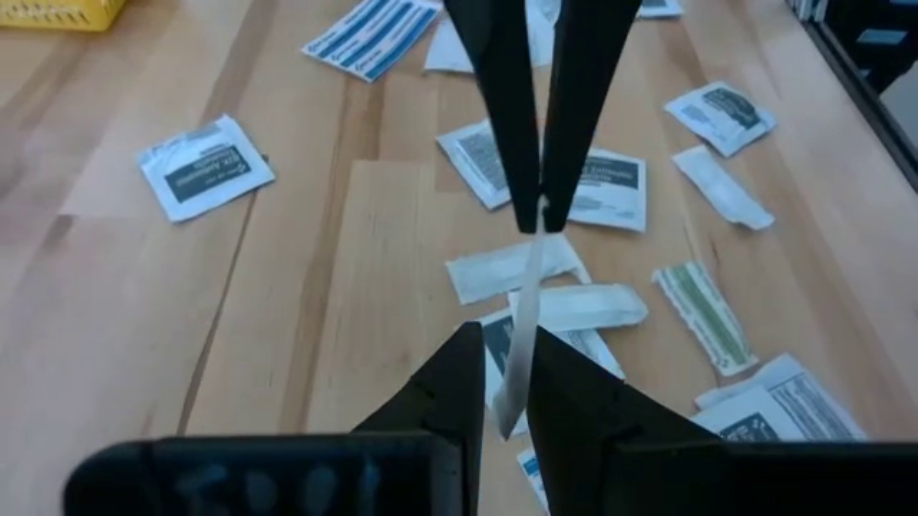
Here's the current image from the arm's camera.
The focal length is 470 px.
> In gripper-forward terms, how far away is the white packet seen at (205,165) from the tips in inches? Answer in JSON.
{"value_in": 5.4}
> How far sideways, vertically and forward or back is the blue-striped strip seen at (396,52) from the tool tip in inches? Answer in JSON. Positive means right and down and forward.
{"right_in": -2.1, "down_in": -3.2, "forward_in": 8.9}
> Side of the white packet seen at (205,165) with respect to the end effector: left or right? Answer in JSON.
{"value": "left"}
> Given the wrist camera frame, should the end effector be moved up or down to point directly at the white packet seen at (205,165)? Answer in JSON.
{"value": "up"}
